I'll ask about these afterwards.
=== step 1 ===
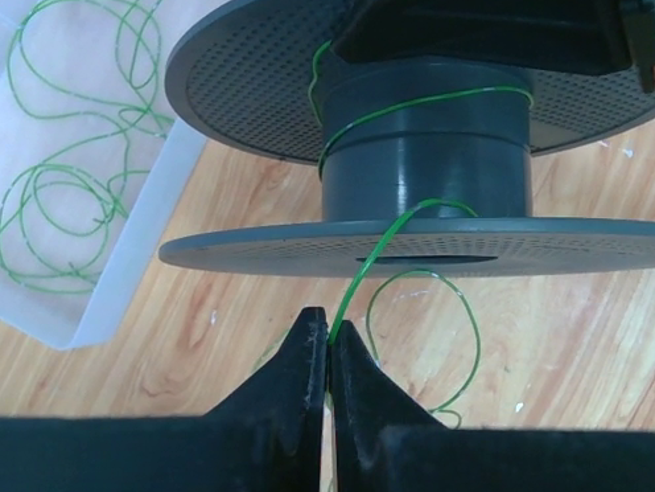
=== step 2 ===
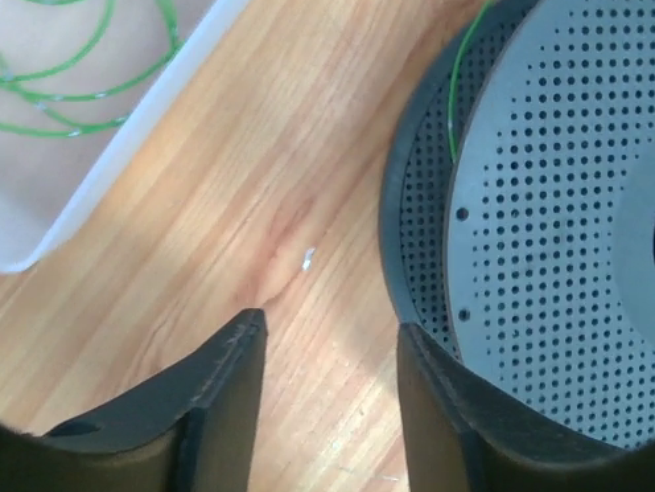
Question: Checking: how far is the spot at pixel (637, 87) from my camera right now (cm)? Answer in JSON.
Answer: {"estimate_cm": 16.9}

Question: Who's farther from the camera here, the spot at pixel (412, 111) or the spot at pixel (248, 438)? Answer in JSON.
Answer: {"estimate": "spot at pixel (412, 111)"}

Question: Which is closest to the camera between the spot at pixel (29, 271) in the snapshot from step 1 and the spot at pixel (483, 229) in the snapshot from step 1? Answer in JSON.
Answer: {"estimate": "spot at pixel (483, 229) in the snapshot from step 1"}

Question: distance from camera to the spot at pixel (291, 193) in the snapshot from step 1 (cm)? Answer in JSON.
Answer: {"estimate_cm": 40.8}

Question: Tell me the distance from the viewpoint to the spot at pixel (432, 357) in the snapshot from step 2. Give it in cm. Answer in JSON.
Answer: {"estimate_cm": 11.1}

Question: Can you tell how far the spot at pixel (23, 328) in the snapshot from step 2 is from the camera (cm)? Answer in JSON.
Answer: {"estimate_cm": 20.6}

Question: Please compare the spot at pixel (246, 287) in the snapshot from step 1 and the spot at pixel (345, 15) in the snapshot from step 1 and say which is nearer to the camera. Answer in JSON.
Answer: {"estimate": "spot at pixel (345, 15) in the snapshot from step 1"}

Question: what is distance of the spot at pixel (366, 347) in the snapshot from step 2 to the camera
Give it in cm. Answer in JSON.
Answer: {"estimate_cm": 23.6}

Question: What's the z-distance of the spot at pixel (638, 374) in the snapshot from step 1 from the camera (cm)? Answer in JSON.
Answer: {"estimate_cm": 37.6}

